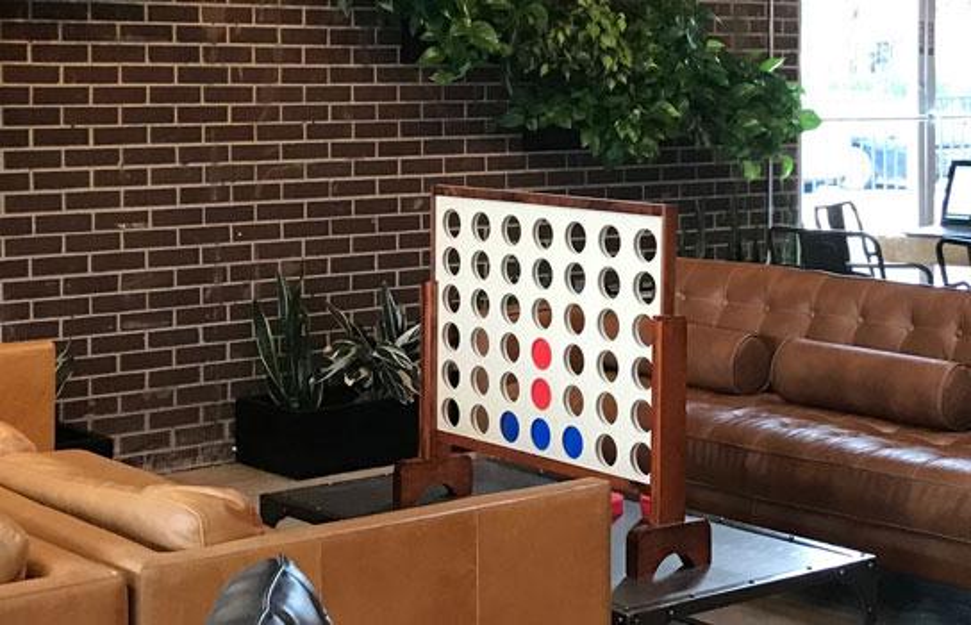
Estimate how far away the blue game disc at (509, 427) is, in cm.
470.7
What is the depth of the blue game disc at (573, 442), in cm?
447.3
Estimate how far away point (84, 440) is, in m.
6.238
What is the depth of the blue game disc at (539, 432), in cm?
459.0
